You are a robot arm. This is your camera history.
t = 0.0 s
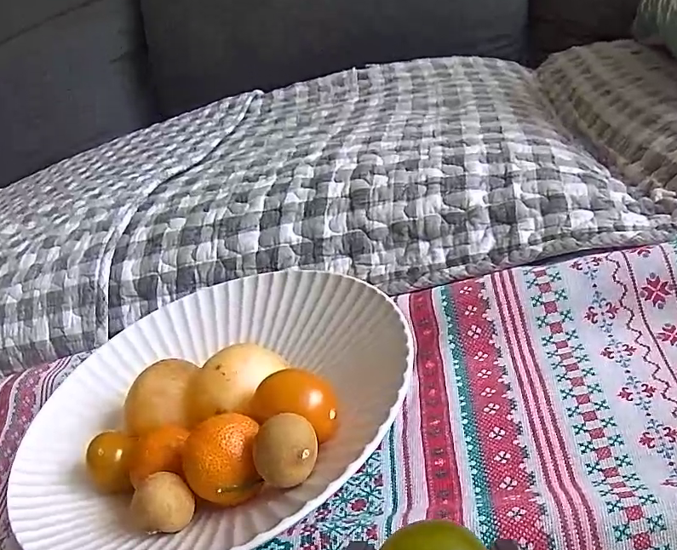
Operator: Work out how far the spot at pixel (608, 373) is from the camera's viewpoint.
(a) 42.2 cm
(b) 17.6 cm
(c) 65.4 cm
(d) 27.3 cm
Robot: d
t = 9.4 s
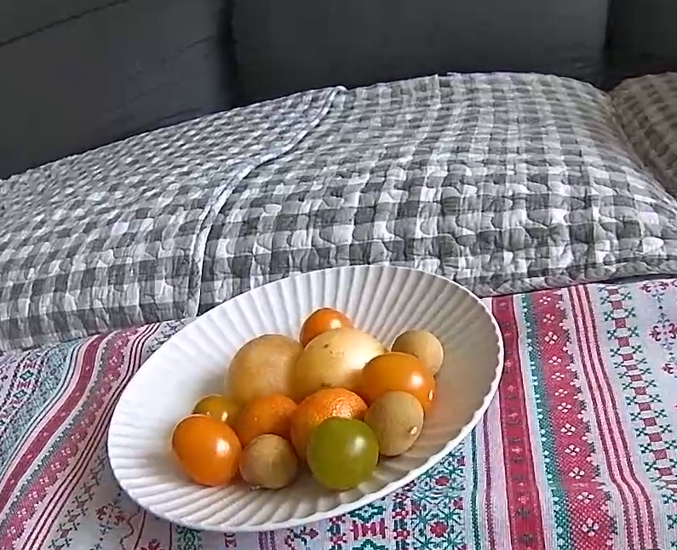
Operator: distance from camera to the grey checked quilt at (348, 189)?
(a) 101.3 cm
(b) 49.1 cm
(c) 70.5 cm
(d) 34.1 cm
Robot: b
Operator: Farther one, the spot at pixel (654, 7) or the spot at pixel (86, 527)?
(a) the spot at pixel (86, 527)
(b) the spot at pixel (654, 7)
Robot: b
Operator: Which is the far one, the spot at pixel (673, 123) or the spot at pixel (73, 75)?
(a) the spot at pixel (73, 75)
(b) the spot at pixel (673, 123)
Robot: a
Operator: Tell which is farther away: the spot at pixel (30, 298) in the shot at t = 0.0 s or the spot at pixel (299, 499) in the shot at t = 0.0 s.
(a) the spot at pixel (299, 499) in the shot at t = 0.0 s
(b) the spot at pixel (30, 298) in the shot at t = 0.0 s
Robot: b
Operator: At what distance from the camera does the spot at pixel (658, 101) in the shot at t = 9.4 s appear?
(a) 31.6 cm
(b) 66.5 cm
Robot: b
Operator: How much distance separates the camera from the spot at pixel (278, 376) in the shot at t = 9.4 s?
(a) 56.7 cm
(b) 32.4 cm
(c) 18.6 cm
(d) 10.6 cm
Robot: b
